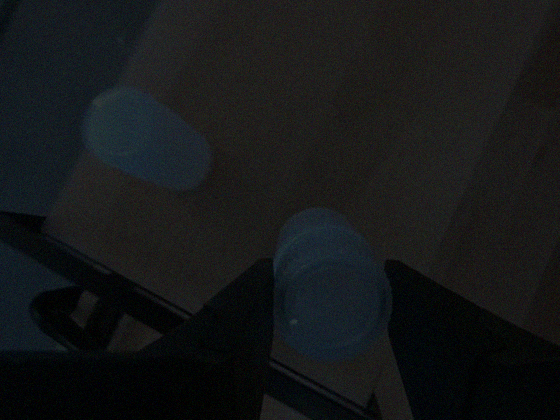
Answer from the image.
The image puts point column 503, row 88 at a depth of 18 centimeters.
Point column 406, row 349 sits 8 centimeters from the camera.
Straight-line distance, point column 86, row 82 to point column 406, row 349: 153 centimeters.
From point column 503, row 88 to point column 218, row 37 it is 15 centimeters.
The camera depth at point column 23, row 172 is 138 centimeters.
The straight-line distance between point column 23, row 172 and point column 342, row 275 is 159 centimeters.
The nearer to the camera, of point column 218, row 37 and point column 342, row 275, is point column 342, row 275.
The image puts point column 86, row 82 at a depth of 136 centimeters.
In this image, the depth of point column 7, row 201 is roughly 138 centimeters.
